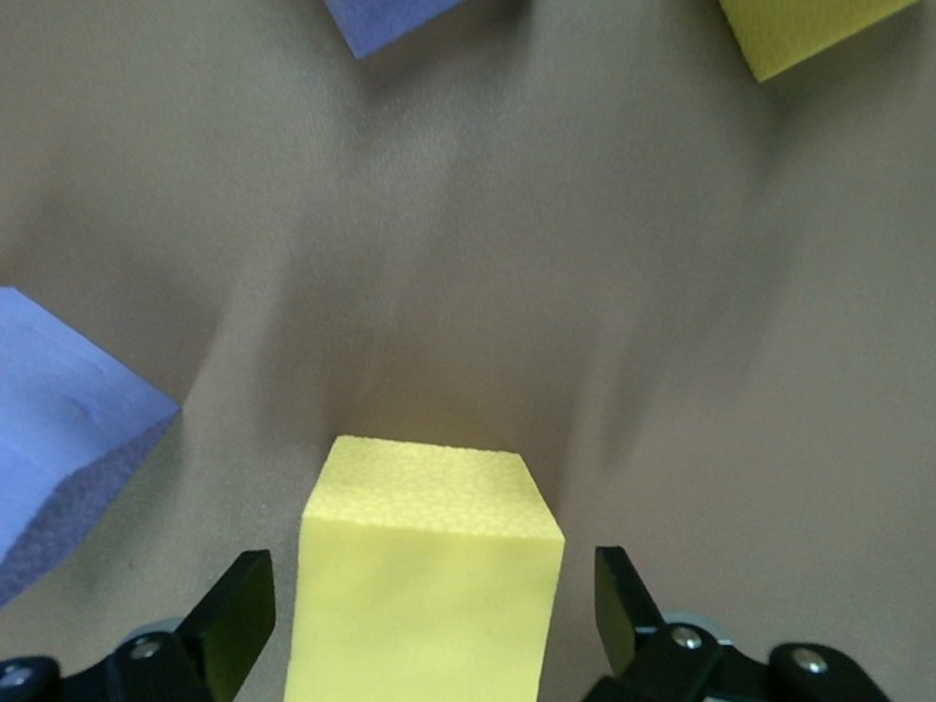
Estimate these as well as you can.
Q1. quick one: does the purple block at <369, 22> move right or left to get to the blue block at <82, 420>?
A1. left

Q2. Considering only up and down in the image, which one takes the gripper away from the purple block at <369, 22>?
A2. down

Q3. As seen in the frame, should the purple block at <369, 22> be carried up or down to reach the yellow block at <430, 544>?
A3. down

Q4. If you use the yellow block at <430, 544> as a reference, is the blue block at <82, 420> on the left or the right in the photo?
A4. left

